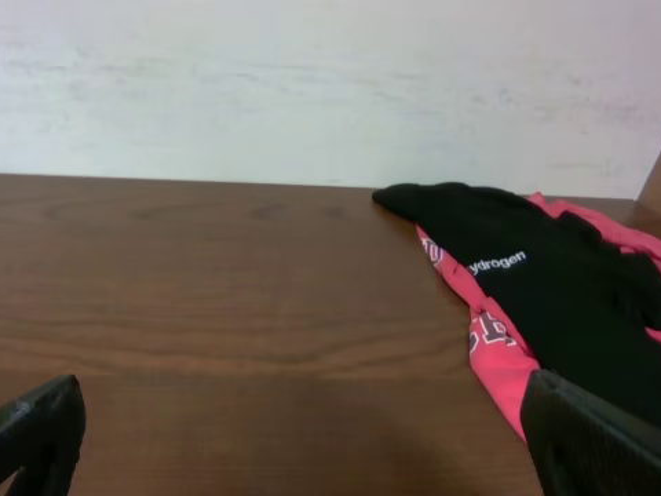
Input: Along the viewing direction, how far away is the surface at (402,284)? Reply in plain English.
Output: The surface at (402,284) has a depth from the camera of 43.4 centimetres.
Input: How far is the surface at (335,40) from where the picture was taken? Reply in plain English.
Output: In camera coordinates, the surface at (335,40) has a depth of 51.9 centimetres.
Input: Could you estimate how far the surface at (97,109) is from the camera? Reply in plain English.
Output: Along the camera's viewing axis, the surface at (97,109) is 53.0 centimetres out.
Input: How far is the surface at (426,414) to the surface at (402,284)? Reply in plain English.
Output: In the real scene, the surface at (426,414) and the surface at (402,284) are separated by 15.1 centimetres, point to point.
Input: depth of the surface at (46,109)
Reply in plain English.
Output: Judging by eye, the surface at (46,109) is 52.2 centimetres from the camera.
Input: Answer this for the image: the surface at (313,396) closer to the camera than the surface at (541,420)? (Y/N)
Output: N
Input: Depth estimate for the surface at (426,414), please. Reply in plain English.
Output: Looking through the camera, the surface at (426,414) is about 30.3 centimetres away.
